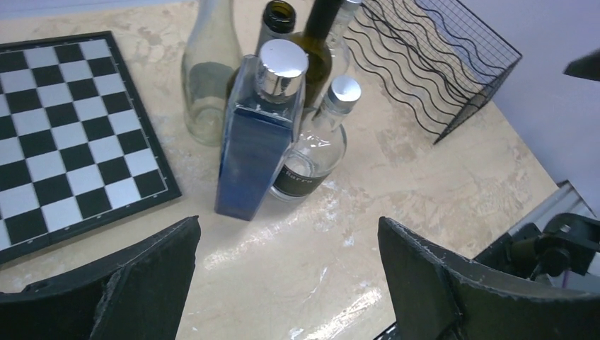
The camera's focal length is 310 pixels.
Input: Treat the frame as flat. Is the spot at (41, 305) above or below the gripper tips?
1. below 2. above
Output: 1.
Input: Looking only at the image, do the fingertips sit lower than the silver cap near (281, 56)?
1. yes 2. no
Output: 1.
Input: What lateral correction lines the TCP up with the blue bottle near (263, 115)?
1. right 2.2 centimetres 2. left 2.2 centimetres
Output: 2.
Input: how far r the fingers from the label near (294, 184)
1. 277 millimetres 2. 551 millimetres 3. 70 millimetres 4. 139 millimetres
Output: 1.
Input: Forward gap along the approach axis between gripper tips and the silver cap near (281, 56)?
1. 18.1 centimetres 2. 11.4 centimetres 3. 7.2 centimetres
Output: 2.
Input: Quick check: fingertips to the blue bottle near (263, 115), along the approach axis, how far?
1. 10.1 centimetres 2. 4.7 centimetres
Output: 1.
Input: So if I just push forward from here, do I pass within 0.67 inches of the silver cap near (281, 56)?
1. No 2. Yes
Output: 1.
